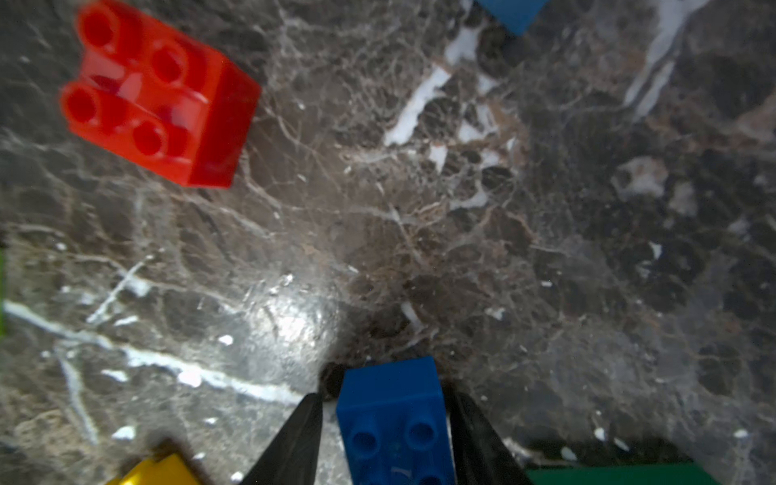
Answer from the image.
Lateral shift needed to align the end effector with the dark blue lego brick @ (391, 419), in cm?

Right 0.2 cm

